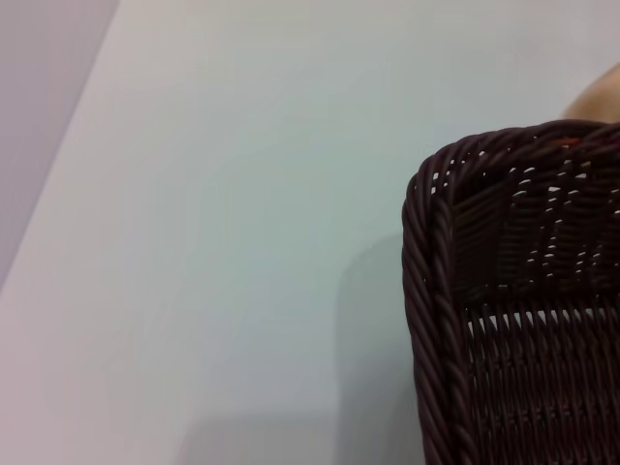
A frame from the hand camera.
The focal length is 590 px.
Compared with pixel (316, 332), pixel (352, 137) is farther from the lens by 0.054 m.
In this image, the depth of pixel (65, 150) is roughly 0.407 m.
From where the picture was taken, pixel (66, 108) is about 0.416 m away.
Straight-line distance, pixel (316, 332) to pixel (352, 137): 0.134 m.
